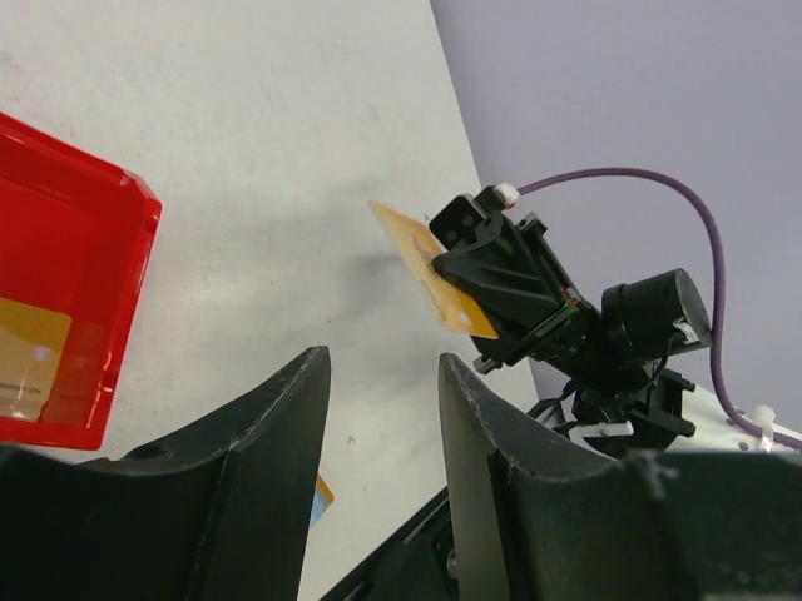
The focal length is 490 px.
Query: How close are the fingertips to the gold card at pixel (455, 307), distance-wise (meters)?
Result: 0.102 meters
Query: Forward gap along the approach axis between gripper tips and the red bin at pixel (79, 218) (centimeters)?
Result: 16.4 centimeters
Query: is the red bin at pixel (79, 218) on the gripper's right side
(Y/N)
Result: N
